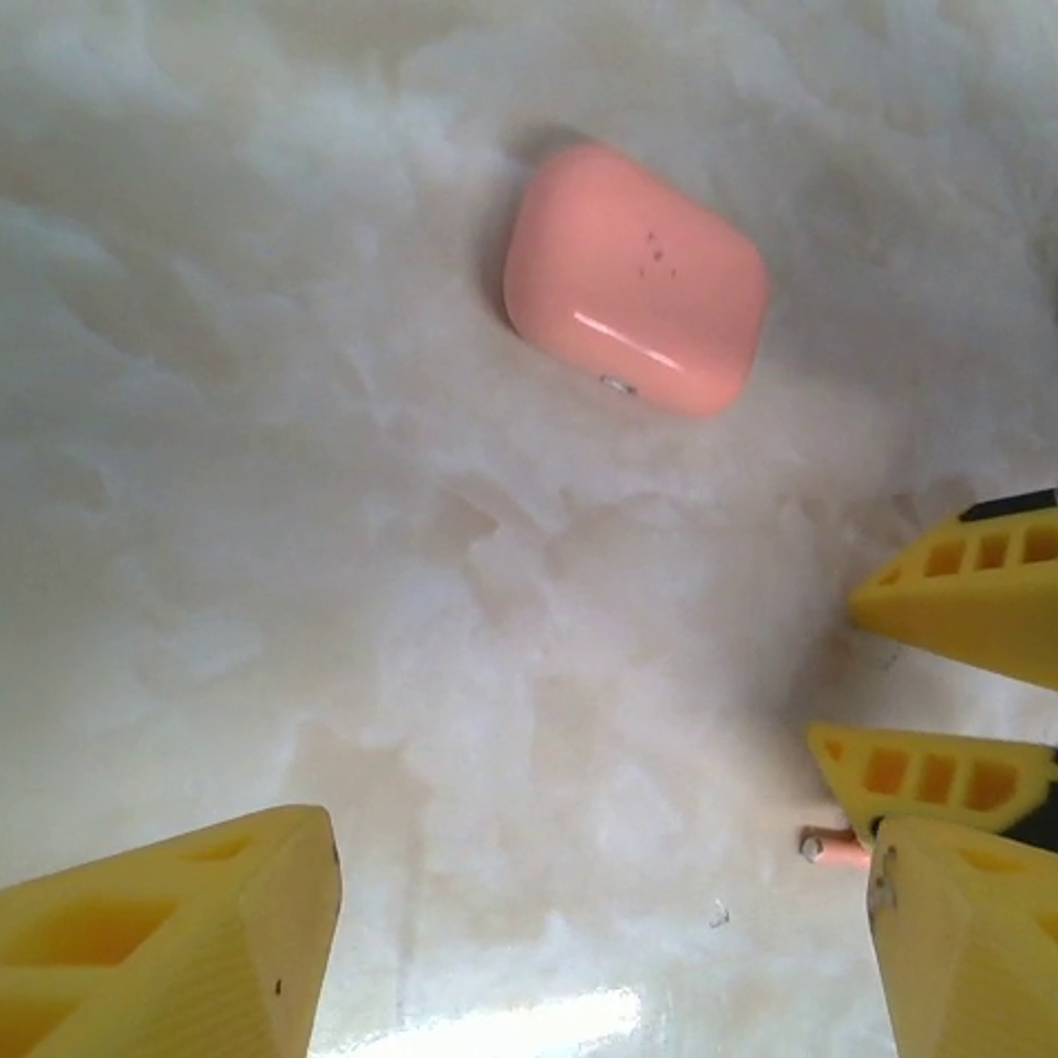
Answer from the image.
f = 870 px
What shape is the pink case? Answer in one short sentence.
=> It is a rectangle with rounded corners.
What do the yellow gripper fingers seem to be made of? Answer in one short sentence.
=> They seem to be made of plastic.
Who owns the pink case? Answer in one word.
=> Unknown
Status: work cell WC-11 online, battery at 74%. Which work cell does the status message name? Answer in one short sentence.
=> The status message names work cell WC-11.
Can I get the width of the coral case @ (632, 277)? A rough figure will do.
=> 6 cm
